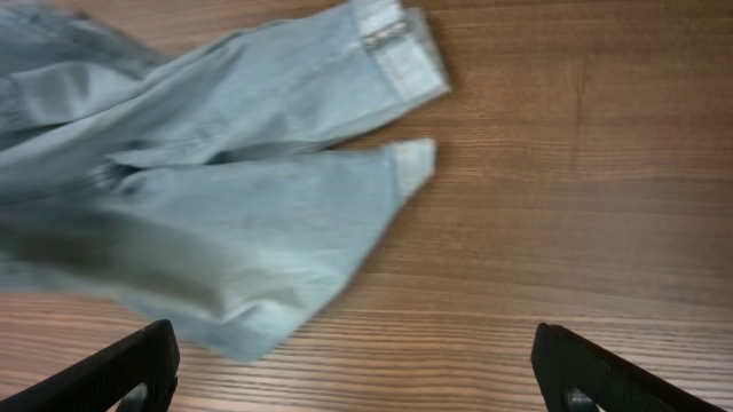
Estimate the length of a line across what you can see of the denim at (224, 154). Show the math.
Actual span ≈ 31.4 cm
Edges: (224, 38), (224, 355)
Span in pixels = 355 − 38 = 317 px
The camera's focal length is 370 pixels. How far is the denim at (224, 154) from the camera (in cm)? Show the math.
Depth = focal length × actual span / span in pixels = 370 × 31.4 / 317 = 36.6 cm
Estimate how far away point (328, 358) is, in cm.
36.1
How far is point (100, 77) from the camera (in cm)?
36.9
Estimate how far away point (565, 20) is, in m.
0.31
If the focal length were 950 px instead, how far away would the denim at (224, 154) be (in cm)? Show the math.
Depth = focal length × actual span / span in pixels = 950 × 31.4 / 317 = 94.1 cm
